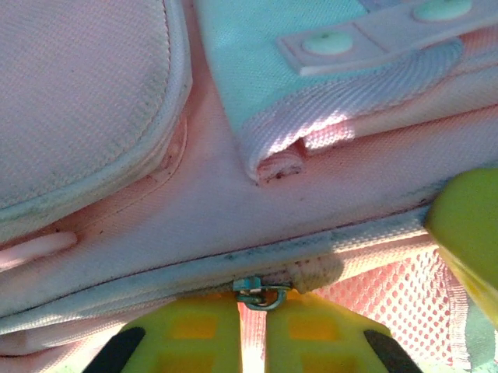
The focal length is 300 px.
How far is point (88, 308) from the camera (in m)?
0.078
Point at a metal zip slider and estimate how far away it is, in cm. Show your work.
Pixel: (260, 297)
Edges: (233, 288), (284, 300)
Size in pixels = √((284 - 233)² + (300 - 288)²) = 52 px
Actual size ≈ 1.3 cm
Depth = focal length × actual size / size in pixels = 300 × 1.3 / 52 = 7.5 cm
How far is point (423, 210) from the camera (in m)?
0.068
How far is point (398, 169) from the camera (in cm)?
7.1
